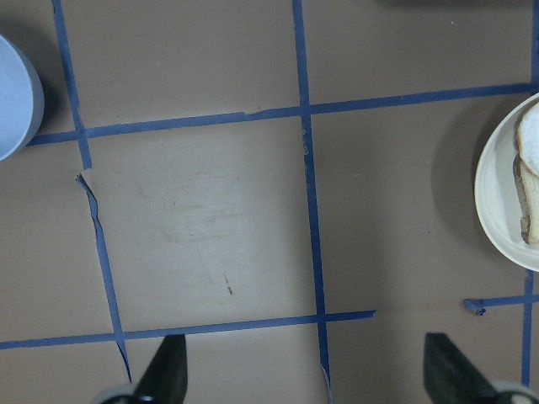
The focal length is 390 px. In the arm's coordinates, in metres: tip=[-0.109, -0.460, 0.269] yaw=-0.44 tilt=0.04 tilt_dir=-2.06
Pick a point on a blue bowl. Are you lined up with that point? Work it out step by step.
Blue bowl: pixel (13, 102)
Going straight down, the gripper lands at: (285, 217)
Offset right in the picture ≈ -0.285 m
Offset up in the picture ≈ 0.130 m
Picture right, in the arm's axes = (cos(yaw), sin(yaw)) = (cos(-0.44), sin(-0.44)) = (0.905, -0.426)
Picture up, in the arm's axes = (-sin(yaw), cos(yaw)) = (0.426, 0.905)
Move = offset right × picture right + offset up × picture up = -0.285 × (0.905, -0.426) + 0.130 × (0.426, 0.905) = (-0.203, 0.239) m
New position = tip + move = (-0.109, -0.460) + (-0.203, 0.239) = (-0.312, -0.221) m
Distance to move = √((-0.203)² + 0.239²) = 0.314 m
Lined up (within 0.02 m)? 0.314 ≥ 0.02, so no
